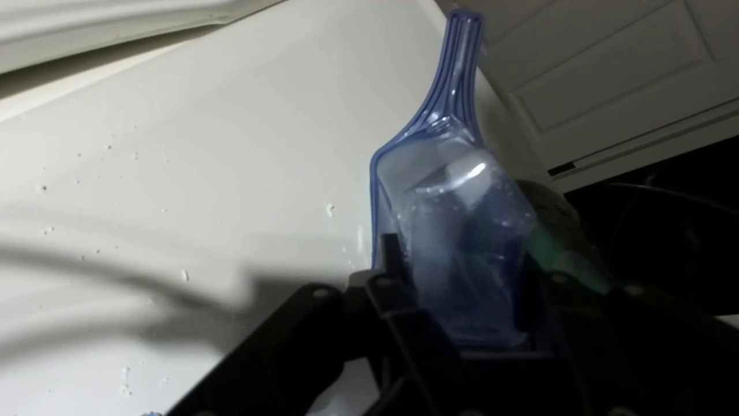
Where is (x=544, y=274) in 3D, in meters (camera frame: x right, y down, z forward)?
(0.053, 0.020, 0.131)

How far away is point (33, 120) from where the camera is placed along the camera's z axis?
5.49 inches

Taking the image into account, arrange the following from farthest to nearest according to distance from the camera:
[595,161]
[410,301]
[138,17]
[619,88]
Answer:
[595,161] > [619,88] > [138,17] > [410,301]

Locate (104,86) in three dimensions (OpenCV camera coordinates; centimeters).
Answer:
(-9.9, -4.6, 15.6)

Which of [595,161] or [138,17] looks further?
[595,161]

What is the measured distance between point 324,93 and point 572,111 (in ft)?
5.119

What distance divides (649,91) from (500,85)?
48.0cm

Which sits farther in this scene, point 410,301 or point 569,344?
point 410,301

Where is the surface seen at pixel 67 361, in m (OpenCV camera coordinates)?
(-0.091, 0.045, 0.127)

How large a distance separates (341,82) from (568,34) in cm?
141.2

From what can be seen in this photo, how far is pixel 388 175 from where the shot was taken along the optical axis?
0.613 feet

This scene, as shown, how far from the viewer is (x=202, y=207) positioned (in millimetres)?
166

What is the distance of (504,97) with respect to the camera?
5.307ft

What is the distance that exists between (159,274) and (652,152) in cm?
179.3

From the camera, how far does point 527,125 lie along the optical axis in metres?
1.658

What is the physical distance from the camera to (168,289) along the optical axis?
15.0 centimetres

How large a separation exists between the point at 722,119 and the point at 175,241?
1.744 metres

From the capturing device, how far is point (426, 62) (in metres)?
0.298

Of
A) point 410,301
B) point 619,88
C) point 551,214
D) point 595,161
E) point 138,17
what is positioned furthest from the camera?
point 595,161

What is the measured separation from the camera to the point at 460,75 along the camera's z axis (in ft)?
0.609

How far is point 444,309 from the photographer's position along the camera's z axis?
146mm

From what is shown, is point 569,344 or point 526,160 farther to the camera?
point 526,160

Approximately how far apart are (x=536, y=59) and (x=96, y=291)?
159.7 centimetres
